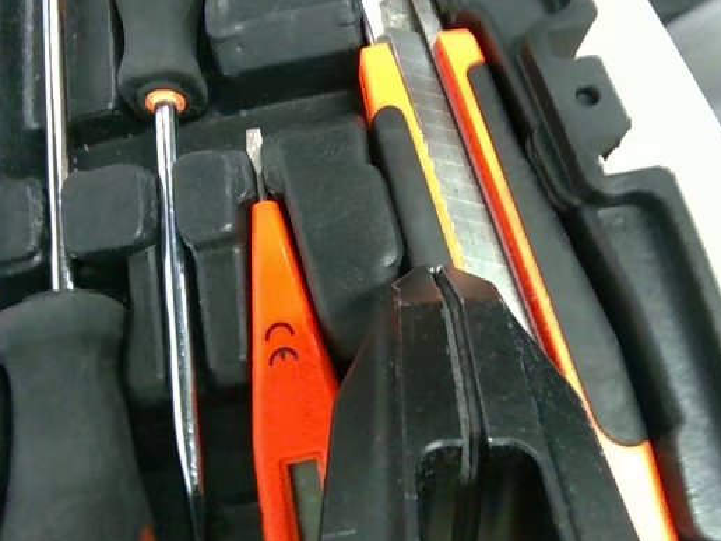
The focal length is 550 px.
Q: I want to know how far the black-and-orange utility knife seen at (503, 256) is from the camera.
A: approx. 10.9 cm
Q: What's the as-the-crow-flies distance from the black-and-orange utility knife seen at (503, 256) to point (646, 270)?
A: approx. 2.6 cm
Q: Using depth, how far is the slim all-orange tester screwdriver seen at (288, 411) from point (308, 148)?
A: approx. 5.2 cm
